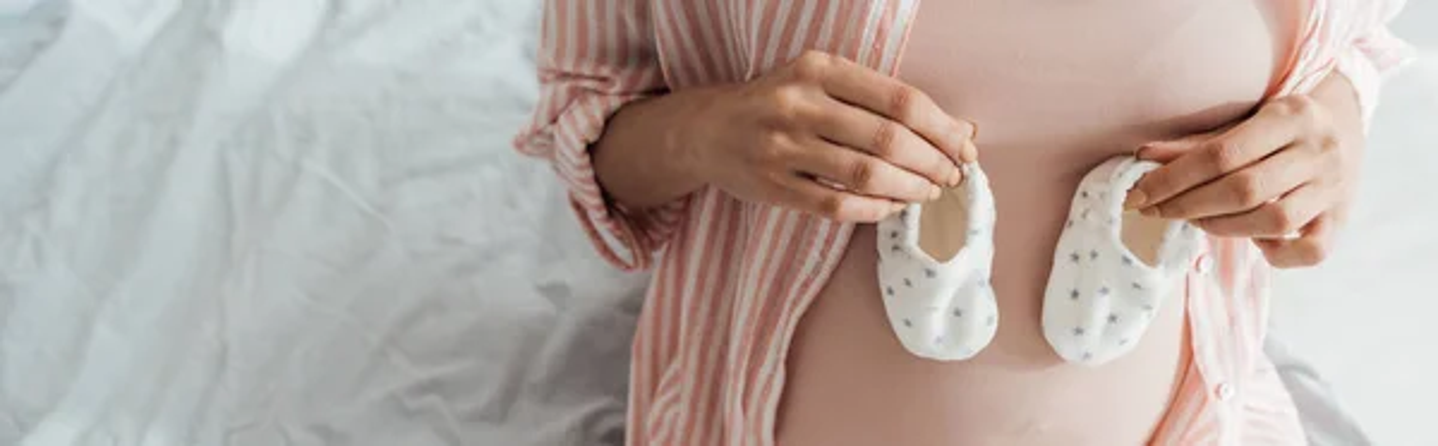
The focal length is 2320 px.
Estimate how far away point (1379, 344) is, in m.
1.458
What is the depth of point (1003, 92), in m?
1.053
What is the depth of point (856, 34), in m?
1.034
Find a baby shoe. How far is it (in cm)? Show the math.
Location: (1113, 267)
Endpoints: (1082, 363), (1146, 161)
Size in the image = √((1146 − 1082)² + (363 − 161)²) = 212 px
True size ≈ 10.0 cm
Distance from the camera = focal length × true size / size in the image = 2320 × 10.0 / 212 = 109.4 cm
